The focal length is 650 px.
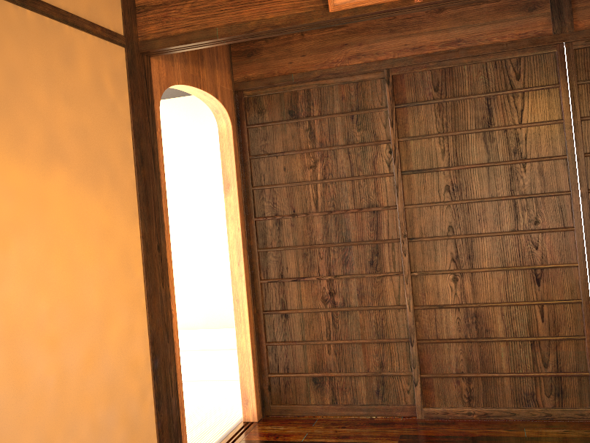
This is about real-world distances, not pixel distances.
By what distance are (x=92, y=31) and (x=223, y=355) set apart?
3840 mm

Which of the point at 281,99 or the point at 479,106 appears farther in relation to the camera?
the point at 281,99

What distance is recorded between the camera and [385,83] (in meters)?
3.75

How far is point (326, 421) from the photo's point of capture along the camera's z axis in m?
3.84

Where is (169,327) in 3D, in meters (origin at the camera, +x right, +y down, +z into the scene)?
(-0.56, 0.47, 2.92)

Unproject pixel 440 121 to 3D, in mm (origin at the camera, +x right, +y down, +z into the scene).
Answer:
(821, -563, 3636)

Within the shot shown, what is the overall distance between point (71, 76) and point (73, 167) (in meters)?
0.34

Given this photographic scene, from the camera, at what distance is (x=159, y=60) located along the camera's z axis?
303 centimetres

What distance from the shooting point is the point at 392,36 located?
12.0 ft

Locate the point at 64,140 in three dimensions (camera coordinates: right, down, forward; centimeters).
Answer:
(-82, -29, 228)

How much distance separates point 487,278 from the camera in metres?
3.61

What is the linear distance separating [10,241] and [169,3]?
133cm

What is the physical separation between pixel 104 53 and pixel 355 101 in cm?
168

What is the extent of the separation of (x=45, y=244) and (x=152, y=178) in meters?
0.79

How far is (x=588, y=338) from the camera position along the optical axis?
347 centimetres

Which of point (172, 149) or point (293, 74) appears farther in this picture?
point (172, 149)

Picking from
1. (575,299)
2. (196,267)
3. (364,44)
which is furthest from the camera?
(196,267)

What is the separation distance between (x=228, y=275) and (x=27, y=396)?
202 inches

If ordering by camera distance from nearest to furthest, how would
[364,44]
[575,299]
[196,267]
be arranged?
[575,299] → [364,44] → [196,267]

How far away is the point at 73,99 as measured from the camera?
7.71ft

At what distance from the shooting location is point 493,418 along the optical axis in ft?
11.9

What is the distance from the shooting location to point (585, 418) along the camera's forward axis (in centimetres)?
349

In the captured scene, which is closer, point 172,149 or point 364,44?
point 364,44
